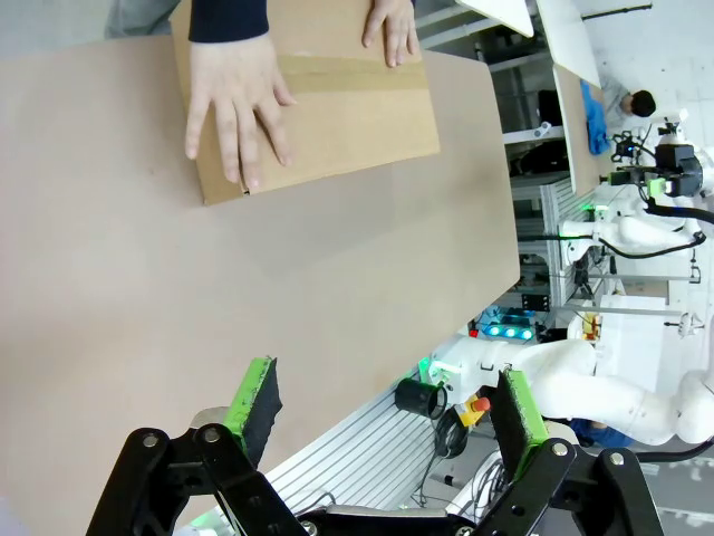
* **the spot at (184,102) depth from viewpoint (cm):** 42
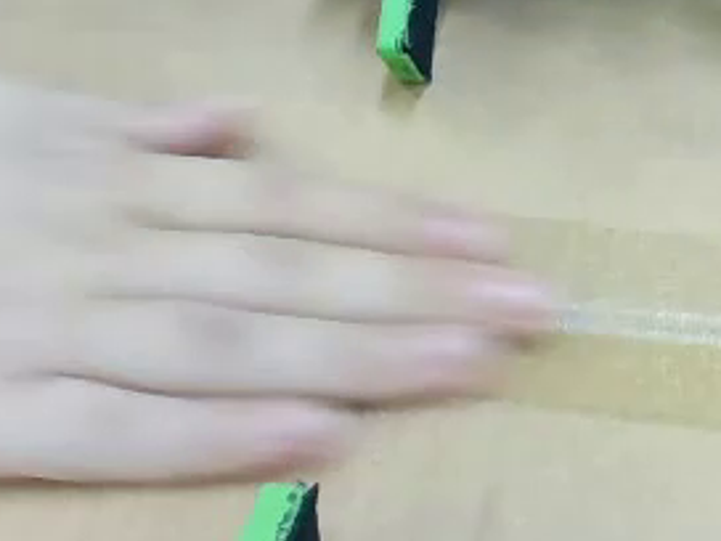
* **the spot at (110,425) depth from viewpoint (cm):** 17
